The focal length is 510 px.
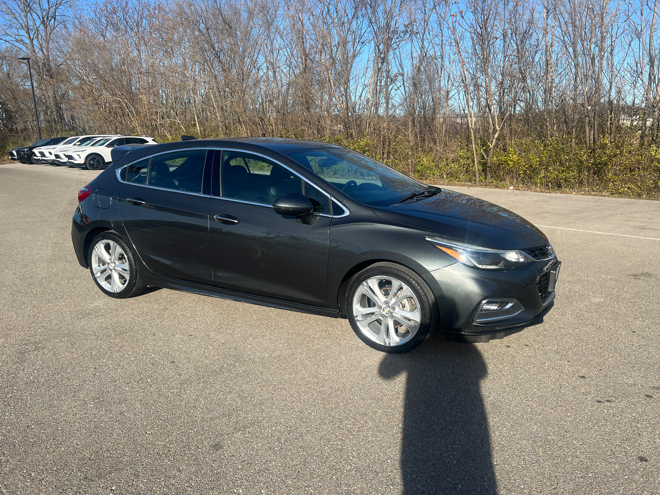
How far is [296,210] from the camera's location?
4.08 meters

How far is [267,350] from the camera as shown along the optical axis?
413cm

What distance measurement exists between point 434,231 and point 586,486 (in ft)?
6.33

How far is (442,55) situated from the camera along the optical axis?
20.0 metres

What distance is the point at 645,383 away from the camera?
3536mm

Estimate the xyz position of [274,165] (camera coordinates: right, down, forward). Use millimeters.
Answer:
(-496, -733, 4538)

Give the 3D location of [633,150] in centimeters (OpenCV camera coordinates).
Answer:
(820, -261, 1376)

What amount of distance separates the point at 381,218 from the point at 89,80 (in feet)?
122

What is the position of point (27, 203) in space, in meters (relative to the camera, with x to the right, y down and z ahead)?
(-7.73, -1.12, 13.06)

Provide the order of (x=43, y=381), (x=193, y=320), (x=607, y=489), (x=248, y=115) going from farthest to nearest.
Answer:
1. (x=248, y=115)
2. (x=193, y=320)
3. (x=43, y=381)
4. (x=607, y=489)

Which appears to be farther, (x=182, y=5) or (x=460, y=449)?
(x=182, y=5)

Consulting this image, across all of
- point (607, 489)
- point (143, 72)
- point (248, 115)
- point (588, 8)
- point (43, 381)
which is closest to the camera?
point (607, 489)

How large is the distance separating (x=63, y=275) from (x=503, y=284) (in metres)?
5.31

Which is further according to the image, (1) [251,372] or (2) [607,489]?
(1) [251,372]

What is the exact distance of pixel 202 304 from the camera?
5.22 meters

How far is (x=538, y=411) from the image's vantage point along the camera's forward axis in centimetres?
322

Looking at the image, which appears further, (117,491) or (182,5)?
(182,5)

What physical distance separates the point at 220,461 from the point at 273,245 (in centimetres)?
194

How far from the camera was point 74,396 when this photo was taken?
3.45 meters

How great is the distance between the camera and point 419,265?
3789 mm

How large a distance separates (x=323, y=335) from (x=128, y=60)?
113ft

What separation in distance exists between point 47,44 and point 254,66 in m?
32.8

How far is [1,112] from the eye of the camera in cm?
4678
